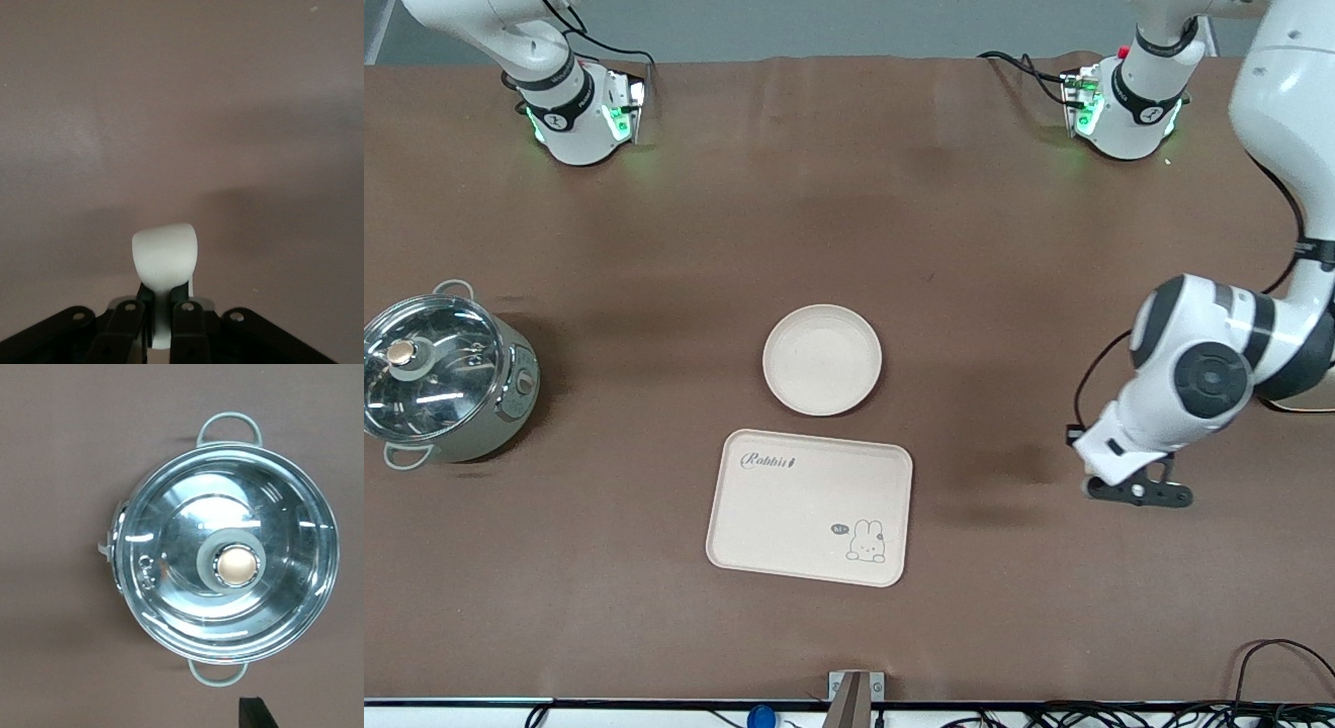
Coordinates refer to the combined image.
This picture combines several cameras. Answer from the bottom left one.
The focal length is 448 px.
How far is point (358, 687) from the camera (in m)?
0.631
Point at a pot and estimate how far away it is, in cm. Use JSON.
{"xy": [228, 567], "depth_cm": 43.1}
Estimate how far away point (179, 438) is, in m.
0.598
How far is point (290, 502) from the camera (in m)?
0.514
